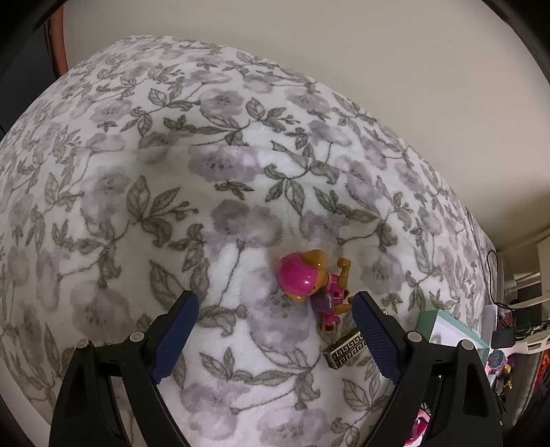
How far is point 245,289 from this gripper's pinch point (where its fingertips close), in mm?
50

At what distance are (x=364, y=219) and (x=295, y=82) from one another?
0.265m

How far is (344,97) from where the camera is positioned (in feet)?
1.044

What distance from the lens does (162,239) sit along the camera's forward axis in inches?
6.57

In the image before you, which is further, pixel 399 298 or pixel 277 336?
pixel 399 298

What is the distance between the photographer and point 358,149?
273mm

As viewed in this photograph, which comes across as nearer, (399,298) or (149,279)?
(149,279)

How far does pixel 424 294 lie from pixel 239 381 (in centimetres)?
25.1

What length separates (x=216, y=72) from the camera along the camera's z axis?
10.28 inches

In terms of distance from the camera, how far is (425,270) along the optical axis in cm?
22.9

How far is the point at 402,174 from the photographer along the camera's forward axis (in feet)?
0.938

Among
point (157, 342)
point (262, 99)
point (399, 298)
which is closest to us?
point (157, 342)

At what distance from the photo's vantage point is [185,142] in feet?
0.668

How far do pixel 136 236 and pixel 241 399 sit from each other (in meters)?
0.171

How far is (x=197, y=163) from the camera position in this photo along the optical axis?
19.5 cm

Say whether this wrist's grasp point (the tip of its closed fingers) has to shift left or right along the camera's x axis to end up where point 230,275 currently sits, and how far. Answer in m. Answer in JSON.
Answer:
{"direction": "left", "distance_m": 0.037}

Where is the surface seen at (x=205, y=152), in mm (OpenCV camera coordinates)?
(-70, -85, 195)

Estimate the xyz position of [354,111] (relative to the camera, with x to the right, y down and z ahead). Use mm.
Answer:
(142, -222, 310)

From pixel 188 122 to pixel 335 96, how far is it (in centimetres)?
26.2

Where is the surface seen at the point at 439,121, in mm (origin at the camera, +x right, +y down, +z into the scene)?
(329, -229, 277)

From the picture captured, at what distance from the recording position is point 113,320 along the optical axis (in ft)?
0.432

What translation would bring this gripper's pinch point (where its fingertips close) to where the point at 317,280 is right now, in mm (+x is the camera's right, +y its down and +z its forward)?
(34, -1, 28)

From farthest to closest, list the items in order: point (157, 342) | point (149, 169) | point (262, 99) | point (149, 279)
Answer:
point (262, 99) → point (149, 169) → point (149, 279) → point (157, 342)

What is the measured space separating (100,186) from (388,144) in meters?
0.421

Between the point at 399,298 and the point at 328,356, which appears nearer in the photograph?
the point at 328,356

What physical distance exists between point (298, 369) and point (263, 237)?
0.126 meters

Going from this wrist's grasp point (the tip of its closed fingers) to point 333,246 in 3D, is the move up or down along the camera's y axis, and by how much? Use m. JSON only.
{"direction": "up", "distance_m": 0.025}
